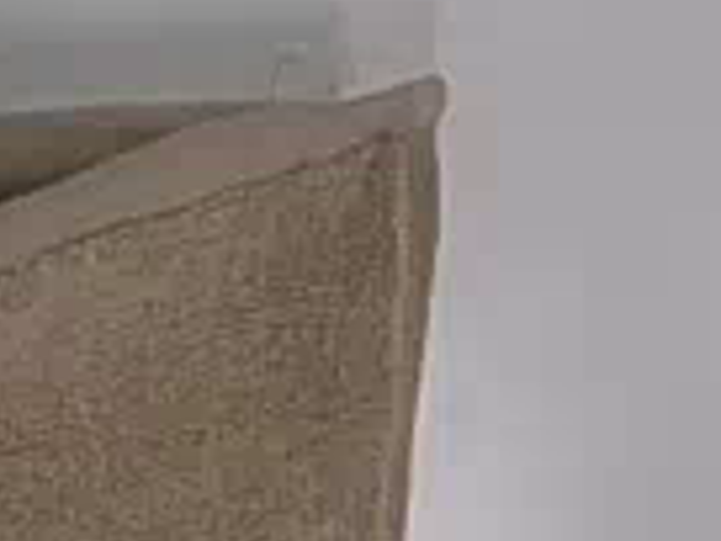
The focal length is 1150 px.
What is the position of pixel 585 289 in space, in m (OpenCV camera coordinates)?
(0.059, 0.005, 0.302)

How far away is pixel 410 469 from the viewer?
28.7cm

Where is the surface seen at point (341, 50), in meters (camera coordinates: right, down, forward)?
(-0.004, -0.046, 0.237)

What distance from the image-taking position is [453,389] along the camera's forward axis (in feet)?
0.942

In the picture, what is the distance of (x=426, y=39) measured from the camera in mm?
248

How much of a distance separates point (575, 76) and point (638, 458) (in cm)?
12.3

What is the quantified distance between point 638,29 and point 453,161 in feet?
0.202

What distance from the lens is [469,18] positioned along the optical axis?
0.830 ft

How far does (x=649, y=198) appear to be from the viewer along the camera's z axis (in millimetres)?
304

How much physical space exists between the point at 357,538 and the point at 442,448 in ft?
0.102

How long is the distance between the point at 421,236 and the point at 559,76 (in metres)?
0.051

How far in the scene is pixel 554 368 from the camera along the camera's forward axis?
0.306 meters

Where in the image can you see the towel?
(156, 495)

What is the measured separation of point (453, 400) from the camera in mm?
289

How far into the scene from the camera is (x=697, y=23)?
0.959ft
